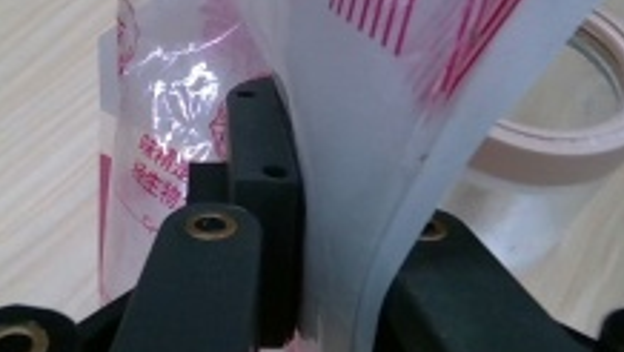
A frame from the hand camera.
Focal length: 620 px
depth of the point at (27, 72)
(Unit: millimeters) 297 mm.
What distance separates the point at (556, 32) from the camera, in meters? 0.065 m.
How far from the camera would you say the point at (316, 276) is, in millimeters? 86 mm.
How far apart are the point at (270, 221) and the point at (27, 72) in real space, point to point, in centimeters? 25.8 cm.
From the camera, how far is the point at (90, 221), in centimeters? 25.4 cm.
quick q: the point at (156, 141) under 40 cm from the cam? Yep.
